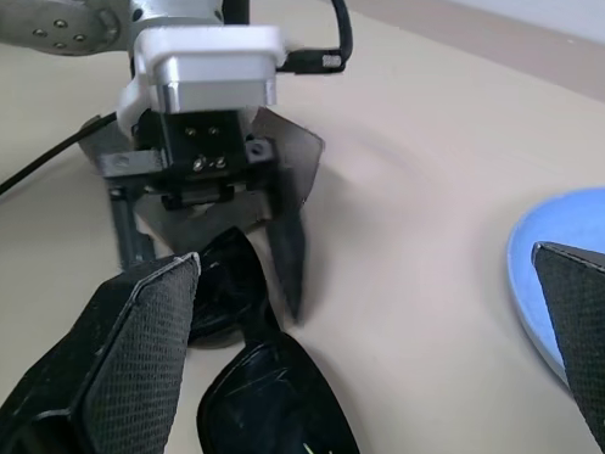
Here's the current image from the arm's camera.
In this photo, of the point at (453, 296) and the point at (55, 397), the more distant one is the point at (453, 296).
In this photo, of the point at (78, 177) and the point at (363, 376), the more distant one is the point at (78, 177).
In this photo, of the point at (280, 345) and the point at (320, 145), the more distant one is the point at (320, 145).
The segment joining the point at (256, 173) and the point at (78, 177) has a length of 6 in.
Taking depth into account, the point at (320, 145) and the point at (453, 296) are 5 in apart.
The point at (256, 173) lies at roughly 9 in from the camera.
The distance from the point at (55, 397) to the point at (363, 376) is 6 in.
